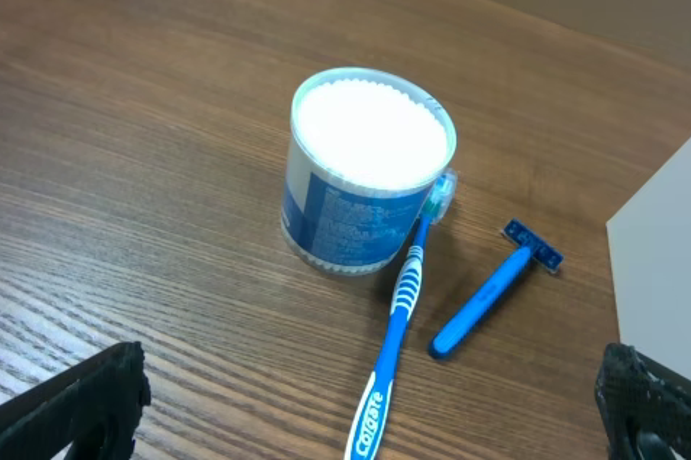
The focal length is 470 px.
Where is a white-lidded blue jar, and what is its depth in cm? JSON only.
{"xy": [346, 216], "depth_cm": 22.3}
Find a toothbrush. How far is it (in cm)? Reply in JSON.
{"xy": [368, 424], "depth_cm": 21.1}
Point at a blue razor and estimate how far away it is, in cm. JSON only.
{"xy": [536, 249], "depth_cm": 29.9}
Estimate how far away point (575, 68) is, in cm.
49.4
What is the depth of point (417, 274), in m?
0.263
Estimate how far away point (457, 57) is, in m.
0.449
